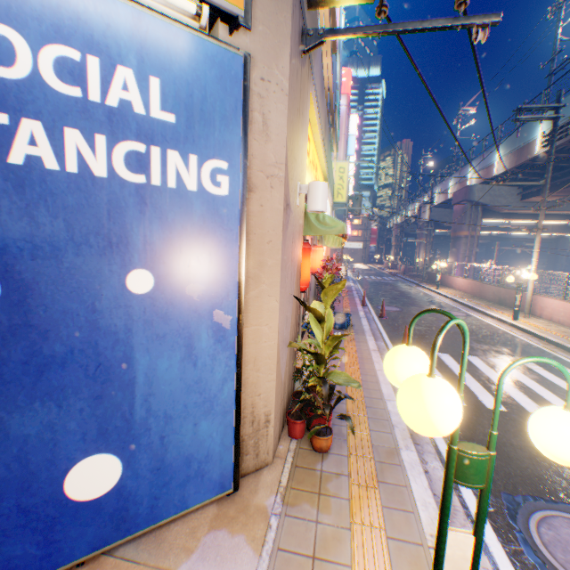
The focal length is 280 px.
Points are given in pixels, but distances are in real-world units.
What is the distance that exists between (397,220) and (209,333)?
6584 centimetres

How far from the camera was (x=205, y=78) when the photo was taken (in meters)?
2.40

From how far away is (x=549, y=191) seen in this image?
21641mm

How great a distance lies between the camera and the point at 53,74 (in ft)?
6.16

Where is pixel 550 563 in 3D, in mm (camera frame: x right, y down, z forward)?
(2603, 2726, 2791)

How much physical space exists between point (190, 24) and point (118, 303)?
2355 mm

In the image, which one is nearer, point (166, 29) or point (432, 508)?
point (166, 29)

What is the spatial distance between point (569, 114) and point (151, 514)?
78.7 feet

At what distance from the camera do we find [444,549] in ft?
5.44

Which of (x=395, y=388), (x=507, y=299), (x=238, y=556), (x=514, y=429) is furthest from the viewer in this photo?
(x=507, y=299)

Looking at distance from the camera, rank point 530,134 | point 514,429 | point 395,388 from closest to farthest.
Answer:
1. point 514,429
2. point 395,388
3. point 530,134

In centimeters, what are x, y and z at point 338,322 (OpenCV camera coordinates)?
(192, 135, 1015)

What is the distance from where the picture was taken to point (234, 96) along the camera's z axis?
8.39 feet

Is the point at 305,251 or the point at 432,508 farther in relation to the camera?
the point at 305,251

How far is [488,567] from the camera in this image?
271 centimetres

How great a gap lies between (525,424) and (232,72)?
6997 mm

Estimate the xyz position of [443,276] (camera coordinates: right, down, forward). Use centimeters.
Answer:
(1458, -78, 2628)

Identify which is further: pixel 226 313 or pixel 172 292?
pixel 226 313

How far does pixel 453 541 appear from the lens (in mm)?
1640

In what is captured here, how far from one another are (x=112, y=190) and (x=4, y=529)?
257 cm

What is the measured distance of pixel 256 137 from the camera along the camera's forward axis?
2963 millimetres

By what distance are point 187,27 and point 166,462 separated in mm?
3757

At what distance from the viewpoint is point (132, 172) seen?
2193 millimetres
